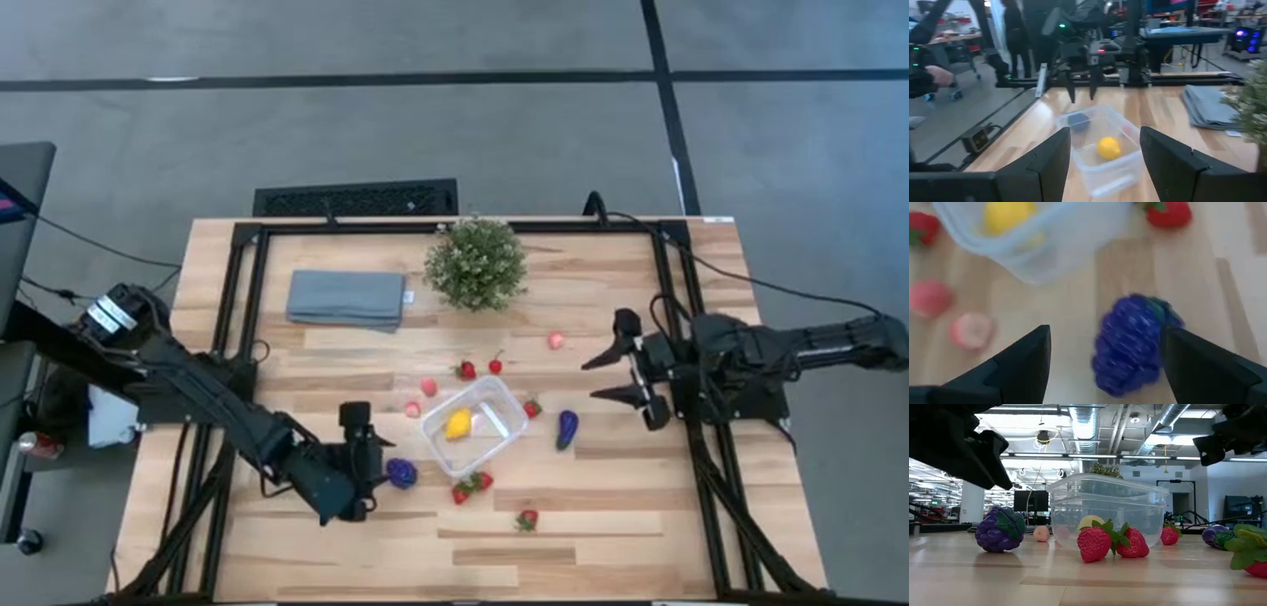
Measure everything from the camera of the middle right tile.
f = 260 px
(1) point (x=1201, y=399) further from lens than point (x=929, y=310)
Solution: no
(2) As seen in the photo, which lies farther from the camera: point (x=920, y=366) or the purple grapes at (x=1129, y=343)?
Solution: point (x=920, y=366)
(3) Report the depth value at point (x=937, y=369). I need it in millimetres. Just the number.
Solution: 200
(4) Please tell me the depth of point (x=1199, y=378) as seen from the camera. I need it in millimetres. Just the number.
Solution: 78
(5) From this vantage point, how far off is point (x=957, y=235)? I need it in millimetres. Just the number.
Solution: 130
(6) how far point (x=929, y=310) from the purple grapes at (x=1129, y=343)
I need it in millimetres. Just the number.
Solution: 163
